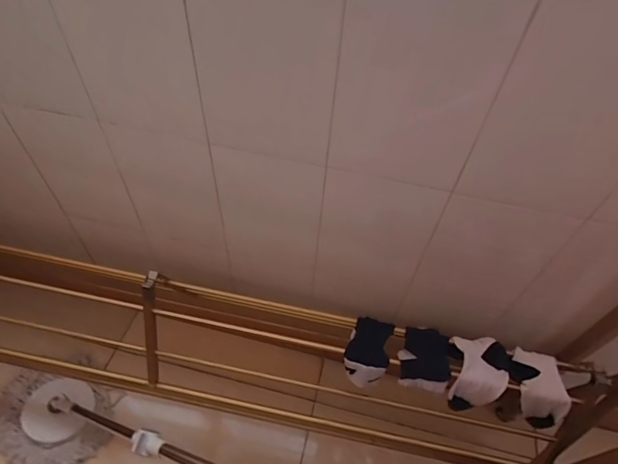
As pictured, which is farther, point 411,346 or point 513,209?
point 411,346

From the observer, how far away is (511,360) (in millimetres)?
732

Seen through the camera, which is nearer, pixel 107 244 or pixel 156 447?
pixel 156 447

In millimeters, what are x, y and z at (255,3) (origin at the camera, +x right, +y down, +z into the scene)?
(-66, -278, 492)

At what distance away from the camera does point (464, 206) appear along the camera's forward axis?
654 mm

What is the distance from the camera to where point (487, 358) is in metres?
0.721

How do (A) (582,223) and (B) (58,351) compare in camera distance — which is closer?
(A) (582,223)

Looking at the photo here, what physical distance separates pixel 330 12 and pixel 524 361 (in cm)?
66.6

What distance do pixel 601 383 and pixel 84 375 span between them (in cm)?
101.0

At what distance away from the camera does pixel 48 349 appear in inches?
44.86

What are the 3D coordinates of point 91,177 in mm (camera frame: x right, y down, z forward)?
(-438, -111, 816)

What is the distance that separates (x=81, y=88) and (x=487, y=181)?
64.5 centimetres

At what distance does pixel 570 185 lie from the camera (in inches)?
22.56

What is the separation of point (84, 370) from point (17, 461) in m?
0.351

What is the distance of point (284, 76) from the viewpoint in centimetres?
58.0

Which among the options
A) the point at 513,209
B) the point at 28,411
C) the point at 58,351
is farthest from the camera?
the point at 58,351

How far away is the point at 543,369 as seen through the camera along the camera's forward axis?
72.2cm

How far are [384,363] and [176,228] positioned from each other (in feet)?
1.721

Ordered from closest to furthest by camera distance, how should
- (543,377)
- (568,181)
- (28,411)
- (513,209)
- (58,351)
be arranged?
(568,181)
(513,209)
(543,377)
(28,411)
(58,351)

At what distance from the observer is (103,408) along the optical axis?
1.080 m

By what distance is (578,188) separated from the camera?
57.5cm

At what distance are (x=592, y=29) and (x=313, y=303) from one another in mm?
775

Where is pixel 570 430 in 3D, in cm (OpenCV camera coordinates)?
(47.2, 35.9, 72.9)
